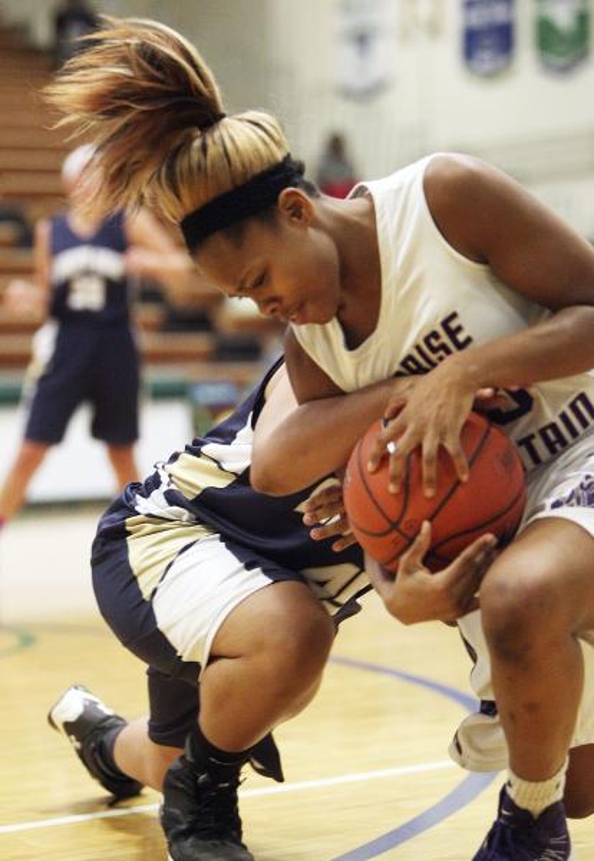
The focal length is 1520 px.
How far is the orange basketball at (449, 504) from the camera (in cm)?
231.2
